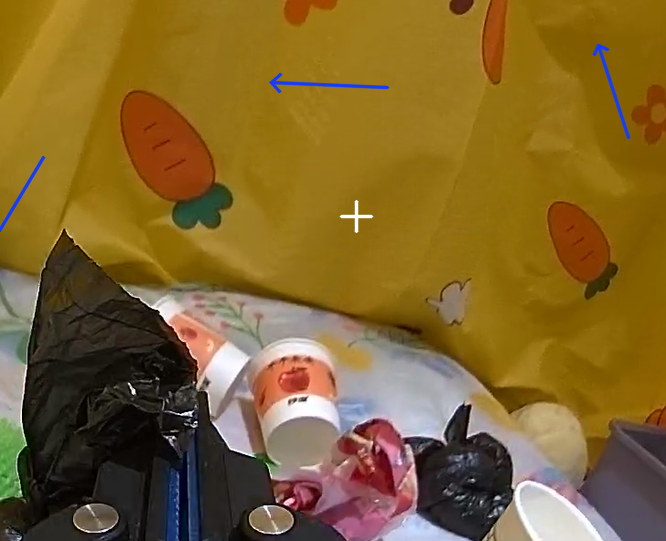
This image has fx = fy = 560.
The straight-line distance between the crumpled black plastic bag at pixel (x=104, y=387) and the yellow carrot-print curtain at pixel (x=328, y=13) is 50 cm.
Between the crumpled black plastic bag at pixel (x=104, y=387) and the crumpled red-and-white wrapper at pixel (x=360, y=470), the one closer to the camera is the crumpled black plastic bag.
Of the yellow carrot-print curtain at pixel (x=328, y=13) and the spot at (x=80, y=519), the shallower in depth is the spot at (x=80, y=519).
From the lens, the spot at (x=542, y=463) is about 51 cm away.
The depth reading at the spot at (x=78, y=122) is 41 cm.
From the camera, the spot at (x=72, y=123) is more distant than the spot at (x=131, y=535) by 34 cm.
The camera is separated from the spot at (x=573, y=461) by 61 cm.
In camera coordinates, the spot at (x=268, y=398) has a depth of 39 cm.
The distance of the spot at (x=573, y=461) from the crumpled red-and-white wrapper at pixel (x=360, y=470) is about 43 cm.
